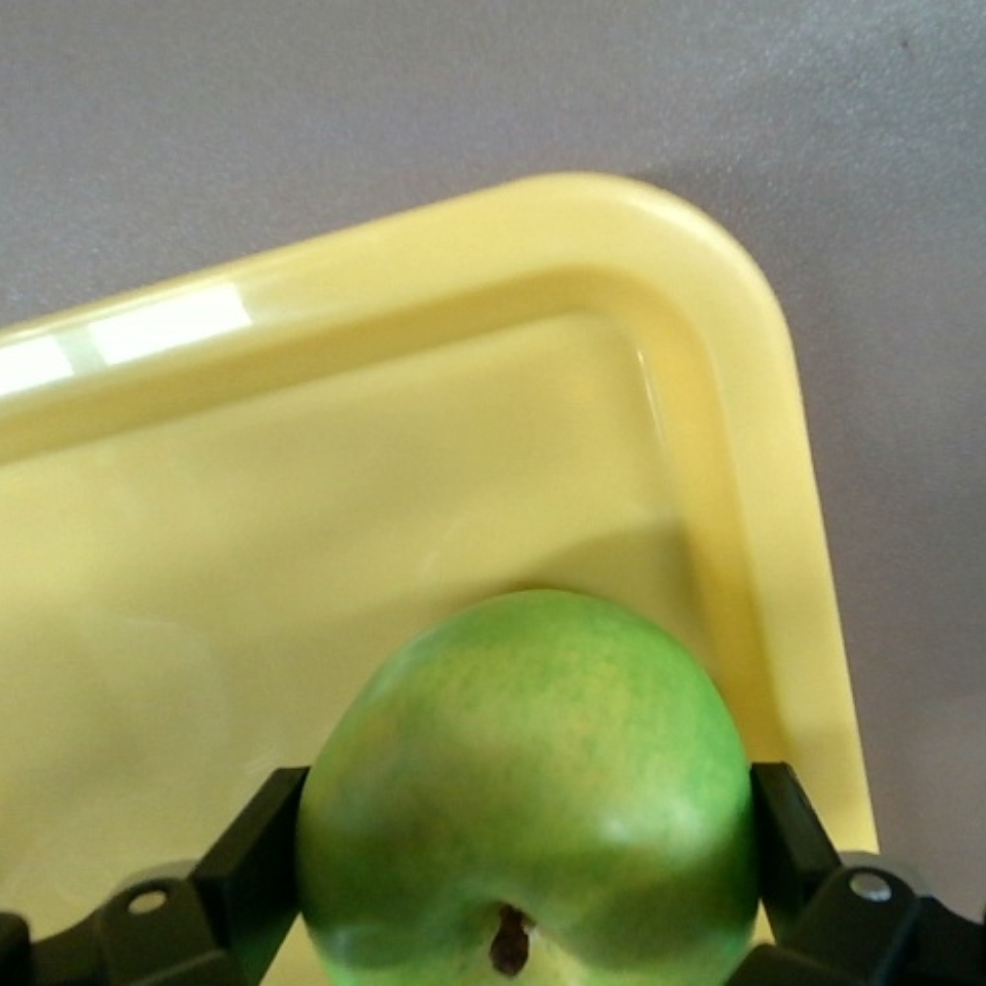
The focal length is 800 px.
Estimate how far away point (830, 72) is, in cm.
14.2
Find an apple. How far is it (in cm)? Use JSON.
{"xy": [524, 812], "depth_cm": 11.4}
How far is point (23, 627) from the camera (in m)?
0.18
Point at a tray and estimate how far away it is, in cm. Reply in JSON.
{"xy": [214, 483], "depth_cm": 16.6}
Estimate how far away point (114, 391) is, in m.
0.14
